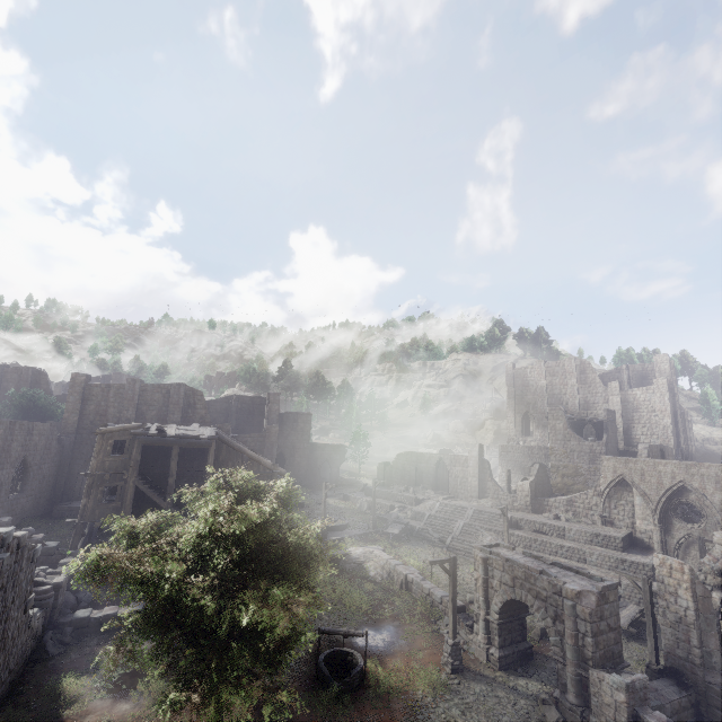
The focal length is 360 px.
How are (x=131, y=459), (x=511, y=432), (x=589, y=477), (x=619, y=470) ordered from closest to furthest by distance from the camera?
1. (x=131, y=459)
2. (x=619, y=470)
3. (x=589, y=477)
4. (x=511, y=432)

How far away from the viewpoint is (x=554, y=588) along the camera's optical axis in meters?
15.3

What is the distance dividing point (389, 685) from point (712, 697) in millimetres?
12346

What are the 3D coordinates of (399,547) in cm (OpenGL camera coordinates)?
(343, -1647, -3184)

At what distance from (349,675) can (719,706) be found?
1419cm

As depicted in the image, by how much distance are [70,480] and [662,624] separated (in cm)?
4512

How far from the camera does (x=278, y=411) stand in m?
44.7

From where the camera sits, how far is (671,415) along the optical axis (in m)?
44.8

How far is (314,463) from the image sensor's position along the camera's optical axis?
179ft

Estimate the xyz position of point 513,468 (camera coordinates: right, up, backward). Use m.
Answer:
(22.61, -15.94, -53.41)

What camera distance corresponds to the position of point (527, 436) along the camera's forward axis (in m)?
57.3

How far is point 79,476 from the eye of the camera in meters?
34.9

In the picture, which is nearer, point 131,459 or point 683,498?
point 131,459

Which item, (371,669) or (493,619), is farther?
(493,619)

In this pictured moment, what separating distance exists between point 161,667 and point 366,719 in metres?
7.94

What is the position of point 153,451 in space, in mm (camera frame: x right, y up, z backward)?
(-14676, -6438, -25594)

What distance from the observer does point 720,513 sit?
1005 inches

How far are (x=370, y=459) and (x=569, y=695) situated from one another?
2490 inches

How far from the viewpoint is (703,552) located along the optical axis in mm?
21781

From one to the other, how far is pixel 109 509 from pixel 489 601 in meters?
22.5

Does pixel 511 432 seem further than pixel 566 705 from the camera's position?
Yes

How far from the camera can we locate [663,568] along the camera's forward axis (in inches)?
616

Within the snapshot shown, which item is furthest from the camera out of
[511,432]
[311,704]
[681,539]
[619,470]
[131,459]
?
[511,432]
